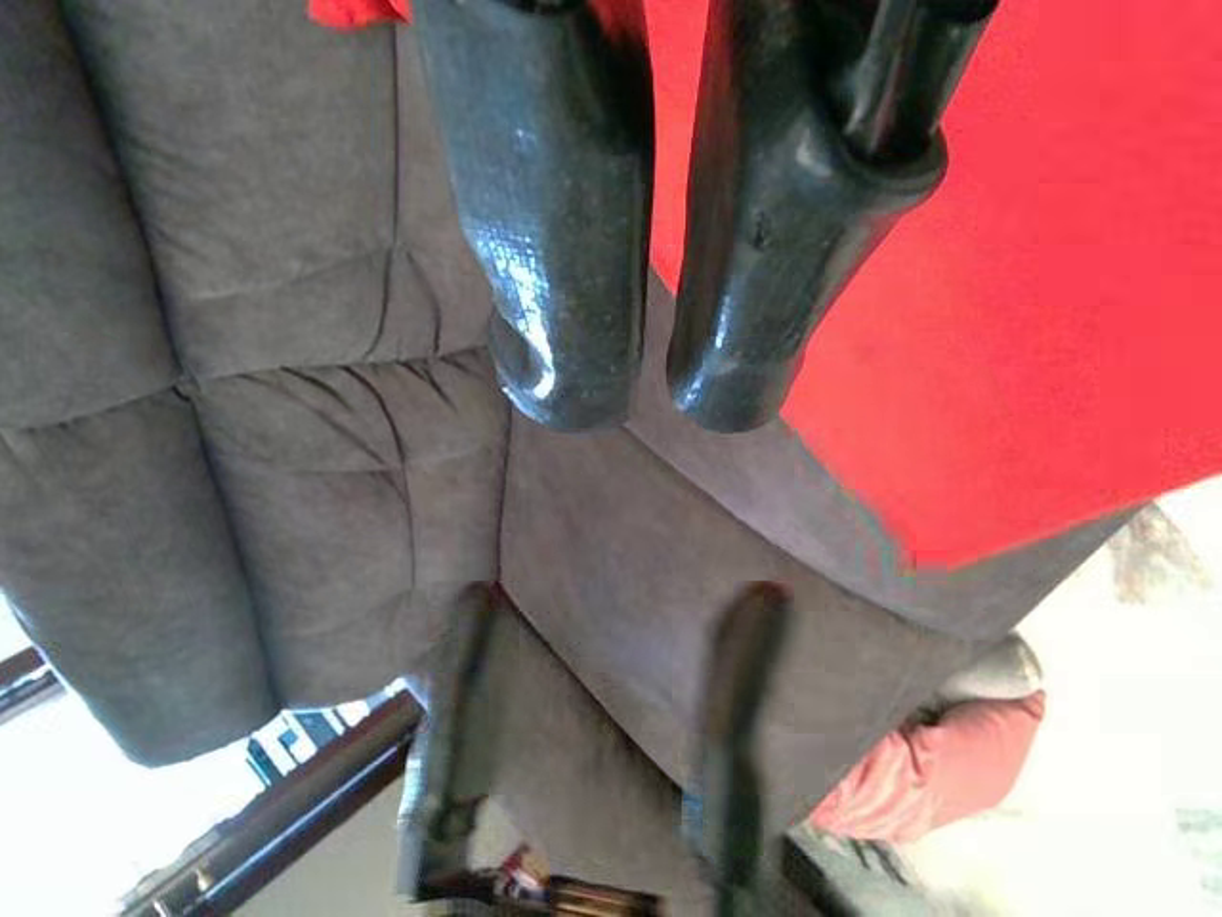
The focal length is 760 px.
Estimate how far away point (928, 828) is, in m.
1.107
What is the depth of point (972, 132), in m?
0.288
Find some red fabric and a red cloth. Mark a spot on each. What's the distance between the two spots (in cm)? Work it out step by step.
Red fabric: pixel (936, 774), depth ≈ 102.5 cm
Red cloth: pixel (1007, 383), depth ≈ 34.4 cm
Offset across the image ≈ 53.8 cm
Depth offset = 102.5 − 34.4 = 68.1 cm
Total distance = √(offset across the image² + depth offset²) = √(53.8² + 68.1²) = 86.8 cm
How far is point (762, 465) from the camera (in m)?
0.612
